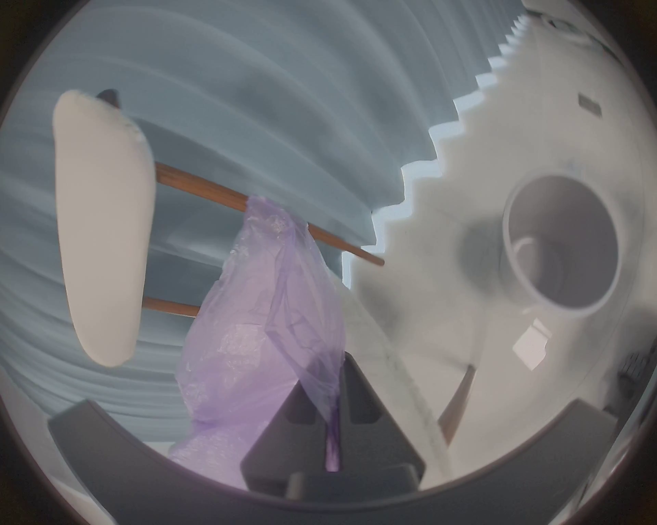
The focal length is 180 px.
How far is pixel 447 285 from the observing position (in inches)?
17.69

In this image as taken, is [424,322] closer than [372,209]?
Yes

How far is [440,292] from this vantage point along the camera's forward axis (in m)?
0.459

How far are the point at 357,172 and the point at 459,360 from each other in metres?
0.592

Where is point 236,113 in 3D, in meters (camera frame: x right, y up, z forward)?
(-0.196, 0.320, 0.284)

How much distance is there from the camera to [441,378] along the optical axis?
380 millimetres

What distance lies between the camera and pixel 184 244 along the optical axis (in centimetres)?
33.3

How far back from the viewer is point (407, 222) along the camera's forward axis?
59.0 cm

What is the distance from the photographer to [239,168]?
0.982ft

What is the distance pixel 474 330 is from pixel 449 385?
165mm

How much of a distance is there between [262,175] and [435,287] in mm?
537

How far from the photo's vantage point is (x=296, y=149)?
40.2 centimetres

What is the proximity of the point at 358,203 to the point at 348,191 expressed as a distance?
64 mm

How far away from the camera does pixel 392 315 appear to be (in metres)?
0.549

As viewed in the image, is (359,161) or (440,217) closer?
(359,161)

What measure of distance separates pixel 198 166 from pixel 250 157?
0.103 meters

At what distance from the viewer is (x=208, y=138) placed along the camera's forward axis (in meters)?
0.242

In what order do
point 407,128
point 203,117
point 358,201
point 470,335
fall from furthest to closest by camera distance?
point 358,201, point 407,128, point 470,335, point 203,117

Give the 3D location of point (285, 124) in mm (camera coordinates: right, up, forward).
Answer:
(-95, 315, 334)

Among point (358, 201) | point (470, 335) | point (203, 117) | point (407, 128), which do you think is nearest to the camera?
point (203, 117)

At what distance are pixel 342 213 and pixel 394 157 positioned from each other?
297 mm

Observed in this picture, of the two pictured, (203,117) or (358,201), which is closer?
(203,117)

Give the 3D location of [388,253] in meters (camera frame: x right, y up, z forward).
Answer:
(0.219, 0.034, 0.621)
